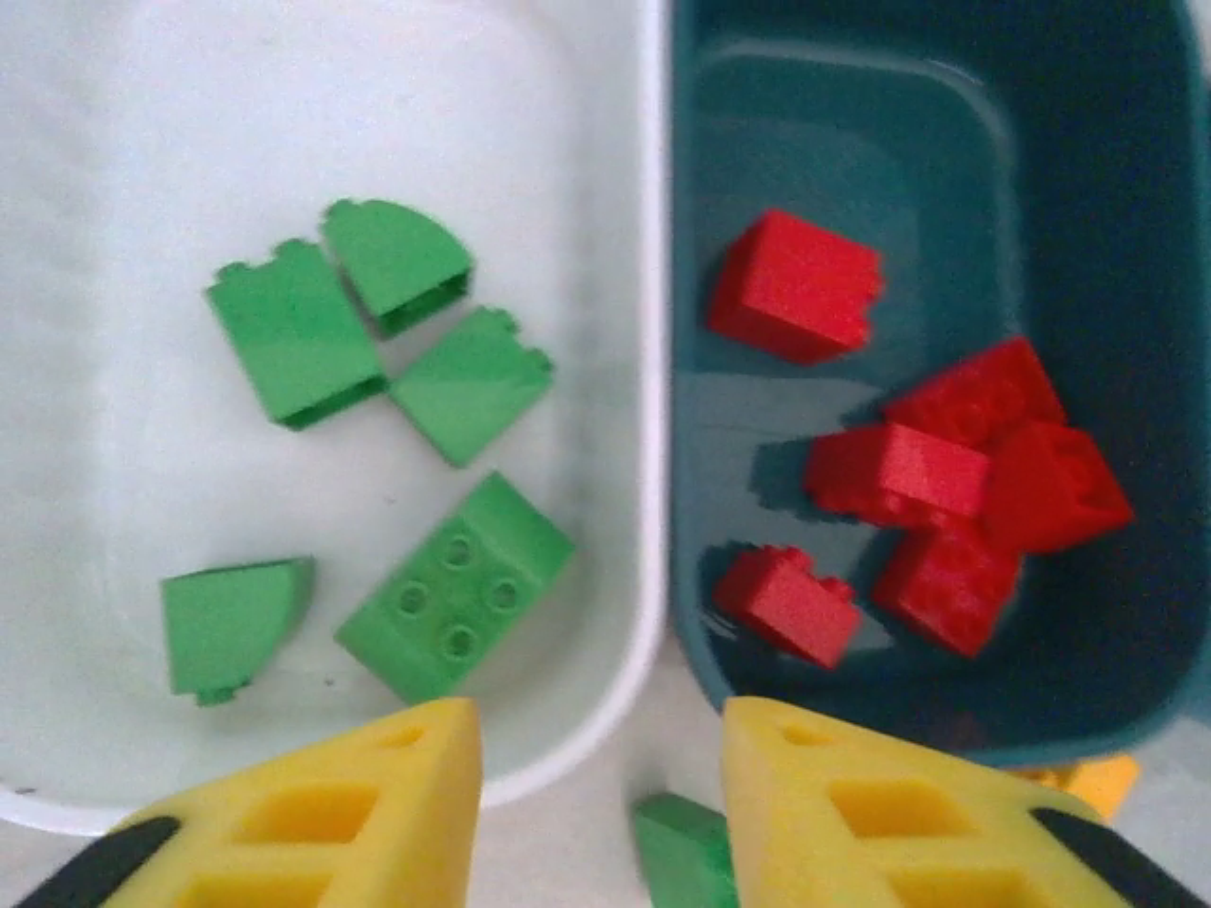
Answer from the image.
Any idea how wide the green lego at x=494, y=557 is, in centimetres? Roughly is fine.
3 centimetres
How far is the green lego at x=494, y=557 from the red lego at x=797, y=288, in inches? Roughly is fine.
5 inches
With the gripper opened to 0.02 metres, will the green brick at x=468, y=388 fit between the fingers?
nope
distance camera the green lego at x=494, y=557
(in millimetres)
191 millimetres
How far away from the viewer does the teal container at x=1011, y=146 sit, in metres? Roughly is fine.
0.27 metres
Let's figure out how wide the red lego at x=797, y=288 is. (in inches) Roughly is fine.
2 inches
